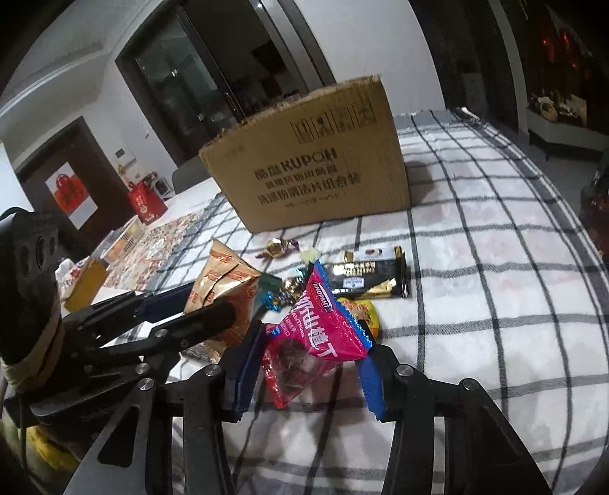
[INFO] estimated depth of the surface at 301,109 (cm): 19.0
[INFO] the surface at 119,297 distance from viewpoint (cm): 14.3
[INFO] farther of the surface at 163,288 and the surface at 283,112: surface at 163,288
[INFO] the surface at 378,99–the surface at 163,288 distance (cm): 43.6
